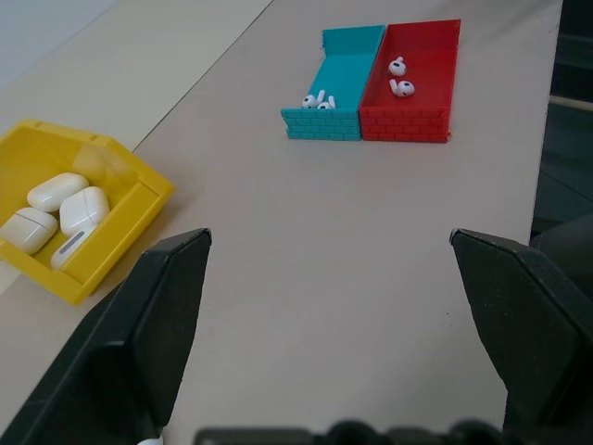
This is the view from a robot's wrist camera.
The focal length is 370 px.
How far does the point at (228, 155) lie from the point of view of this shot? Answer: ~350 millimetres
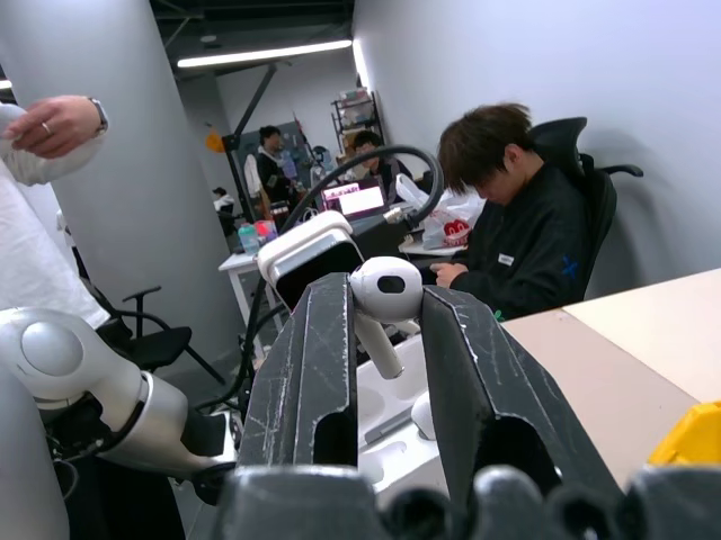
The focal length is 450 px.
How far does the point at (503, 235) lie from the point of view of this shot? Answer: ~1122 millimetres
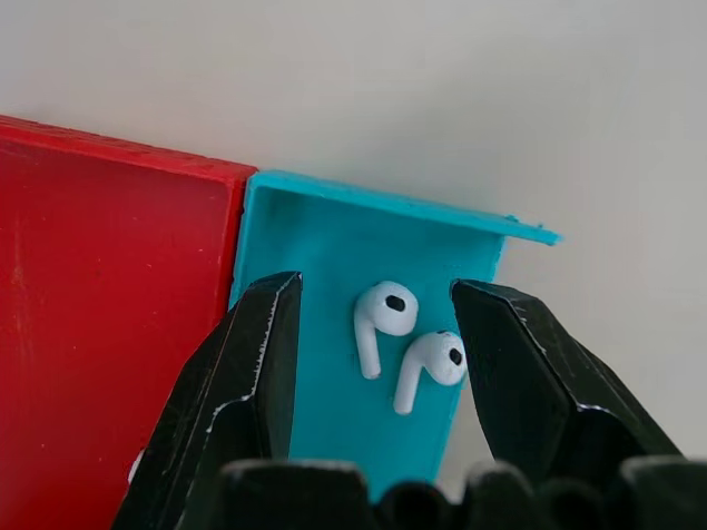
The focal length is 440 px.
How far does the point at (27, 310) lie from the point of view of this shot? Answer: ~125 millimetres
